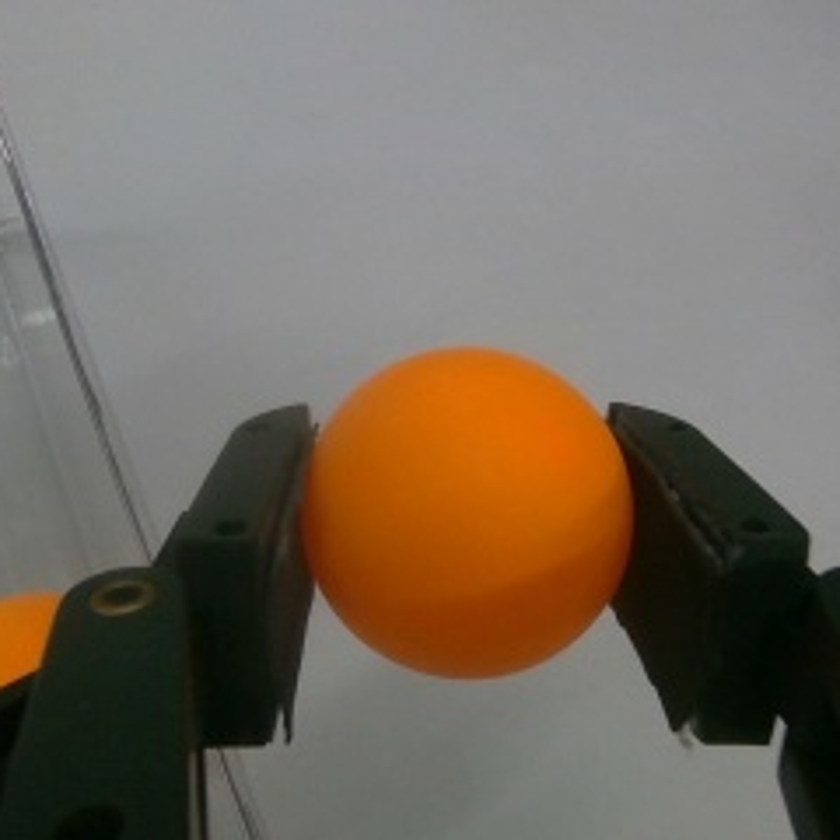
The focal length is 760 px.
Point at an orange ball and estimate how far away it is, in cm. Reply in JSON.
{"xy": [470, 488], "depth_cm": 7.0}
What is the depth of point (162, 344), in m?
0.218
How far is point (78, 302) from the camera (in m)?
0.217
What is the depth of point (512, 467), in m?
0.070
